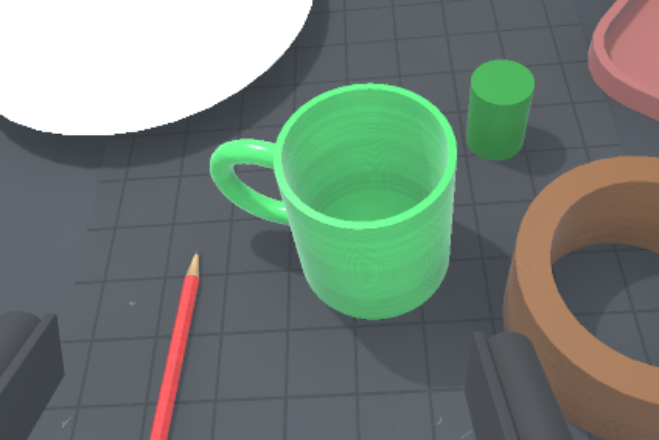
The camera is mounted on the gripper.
Within 4 cm, is the end effector aimed at the cylinder? Write 1 for yes and 0 for no.

0

Please identify which of the mug and the plate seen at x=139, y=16 is closest to the gripper fingertips.

mug

Along the gripper's pointing direction, would the pencil lie beyond a 15 cm advance? Write 1 for yes and 0 for no.

0

